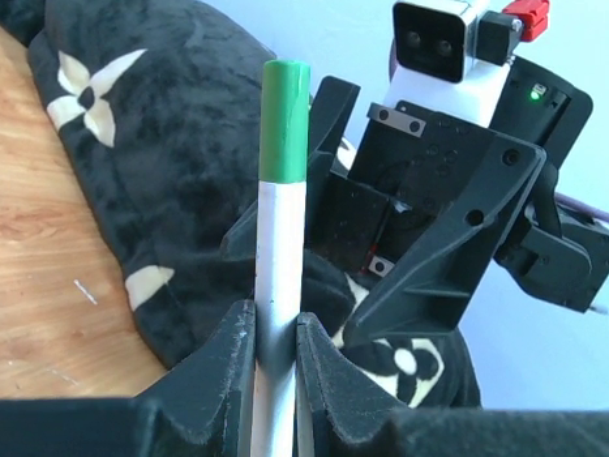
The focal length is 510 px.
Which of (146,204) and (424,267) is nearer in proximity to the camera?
(424,267)

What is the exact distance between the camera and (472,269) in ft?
0.828

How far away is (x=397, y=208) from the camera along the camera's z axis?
296 mm

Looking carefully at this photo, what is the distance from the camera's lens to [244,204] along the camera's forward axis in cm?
43.1

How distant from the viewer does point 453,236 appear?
0.230 m

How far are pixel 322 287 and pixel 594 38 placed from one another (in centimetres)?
53.8

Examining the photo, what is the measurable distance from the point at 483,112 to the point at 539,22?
0.162 feet

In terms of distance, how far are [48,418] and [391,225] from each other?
273 mm

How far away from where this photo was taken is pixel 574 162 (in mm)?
685

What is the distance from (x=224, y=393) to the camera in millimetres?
83

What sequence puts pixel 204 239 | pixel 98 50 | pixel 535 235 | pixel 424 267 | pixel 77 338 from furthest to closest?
1. pixel 98 50
2. pixel 204 239
3. pixel 77 338
4. pixel 535 235
5. pixel 424 267

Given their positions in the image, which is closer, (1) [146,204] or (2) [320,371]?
(2) [320,371]

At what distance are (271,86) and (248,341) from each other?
2.45 inches

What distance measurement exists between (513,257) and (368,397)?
0.909 ft

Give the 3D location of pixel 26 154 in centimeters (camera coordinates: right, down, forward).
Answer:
(-26.2, -7.0, 47.0)

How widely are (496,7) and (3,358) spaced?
2.335 ft

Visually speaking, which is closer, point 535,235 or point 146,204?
point 535,235

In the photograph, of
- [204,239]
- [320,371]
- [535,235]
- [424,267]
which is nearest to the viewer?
[320,371]

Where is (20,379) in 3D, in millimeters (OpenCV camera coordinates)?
(-180, 95, 307)

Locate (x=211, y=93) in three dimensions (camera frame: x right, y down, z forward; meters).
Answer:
(-0.090, -0.130, 0.496)

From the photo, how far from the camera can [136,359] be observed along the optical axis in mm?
400

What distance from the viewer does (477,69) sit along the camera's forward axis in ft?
0.887

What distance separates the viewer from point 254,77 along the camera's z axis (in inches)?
21.18
